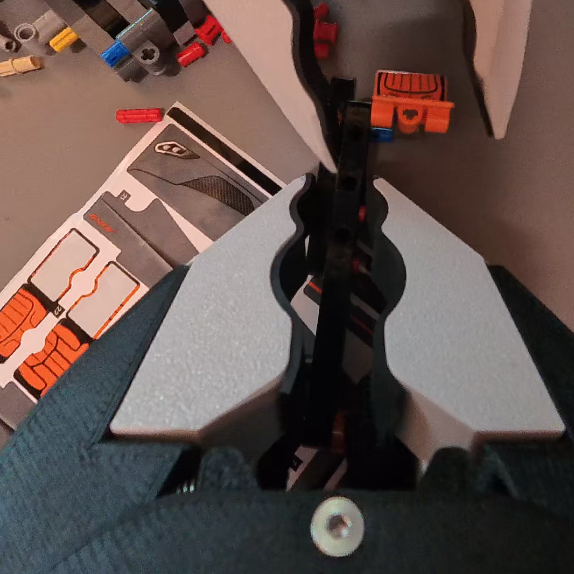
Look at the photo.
I need the actual distance from point (x=307, y=485) to point (x=76, y=402), not the on-screen one. Measure in cm.
9.5

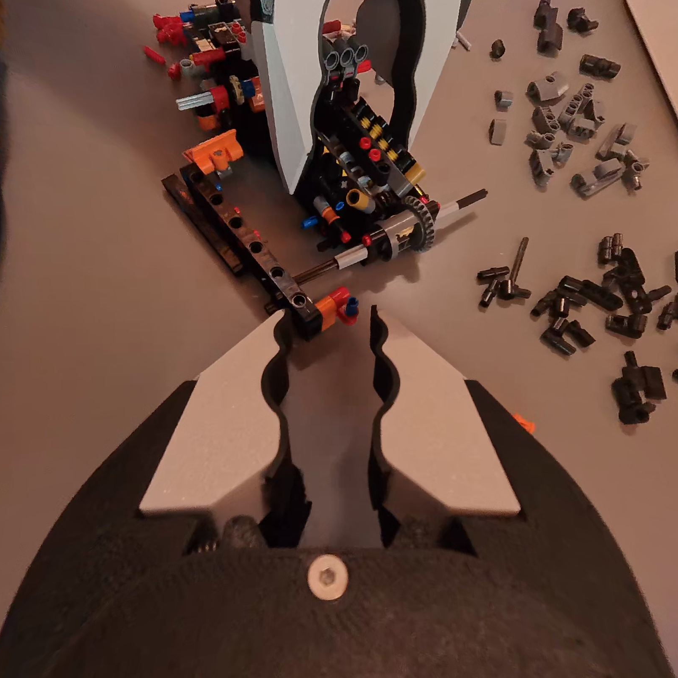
I need the actual distance from point (x=149, y=159) to point (x=481, y=182), not the on-screen one. Measure in cm.
19.4

